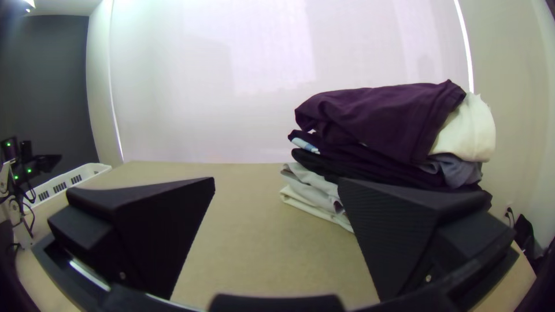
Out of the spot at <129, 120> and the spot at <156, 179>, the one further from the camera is the spot at <129, 120>.
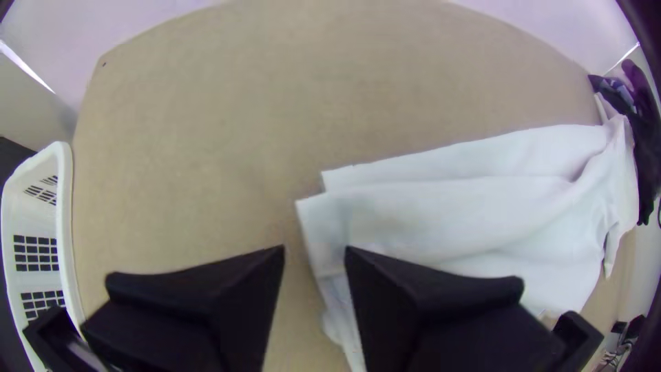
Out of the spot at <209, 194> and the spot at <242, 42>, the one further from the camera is the spot at <242, 42>.
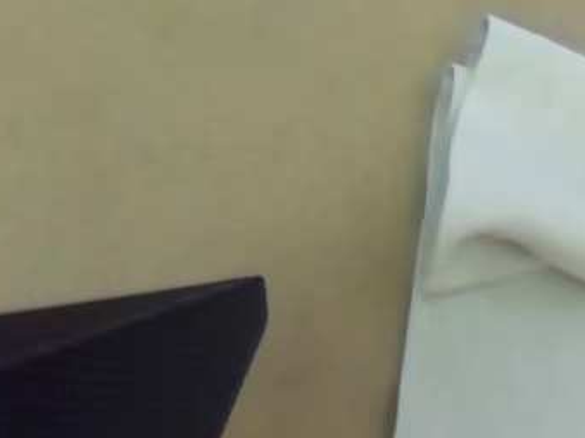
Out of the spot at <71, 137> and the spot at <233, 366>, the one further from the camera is the spot at <71, 137>.
